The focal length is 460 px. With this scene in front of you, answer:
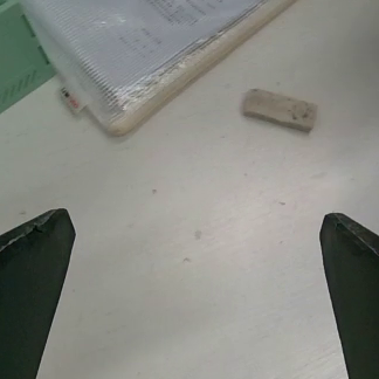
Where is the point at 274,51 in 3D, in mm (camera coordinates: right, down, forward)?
(70, -114, 373)

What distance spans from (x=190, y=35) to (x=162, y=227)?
0.157 meters

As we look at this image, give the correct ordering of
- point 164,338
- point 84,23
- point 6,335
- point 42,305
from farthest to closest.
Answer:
point 84,23 → point 164,338 → point 42,305 → point 6,335

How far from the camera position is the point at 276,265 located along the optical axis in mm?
326

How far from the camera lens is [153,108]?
1.158 ft

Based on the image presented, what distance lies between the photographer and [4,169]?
0.344 m

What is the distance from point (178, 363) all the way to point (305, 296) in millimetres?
98

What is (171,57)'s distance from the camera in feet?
1.183

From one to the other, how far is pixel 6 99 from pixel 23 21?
0.230 feet

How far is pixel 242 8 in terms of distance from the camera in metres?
0.378

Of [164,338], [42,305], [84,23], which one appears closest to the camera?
[42,305]

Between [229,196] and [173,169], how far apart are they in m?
0.046

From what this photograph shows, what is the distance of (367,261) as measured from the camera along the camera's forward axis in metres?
0.105

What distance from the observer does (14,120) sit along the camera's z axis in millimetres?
355

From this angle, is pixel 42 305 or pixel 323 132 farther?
pixel 323 132

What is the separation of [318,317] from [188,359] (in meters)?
0.093

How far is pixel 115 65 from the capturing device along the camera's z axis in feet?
1.172

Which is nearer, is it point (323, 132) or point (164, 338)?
point (164, 338)

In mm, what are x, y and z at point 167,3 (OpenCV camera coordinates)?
(-18, -157, 380)

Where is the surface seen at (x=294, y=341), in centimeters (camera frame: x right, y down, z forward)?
(7.1, 10.3, 31.2)

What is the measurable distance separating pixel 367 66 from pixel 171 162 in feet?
0.599

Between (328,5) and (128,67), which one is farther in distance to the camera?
(328,5)

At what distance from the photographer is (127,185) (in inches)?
13.44
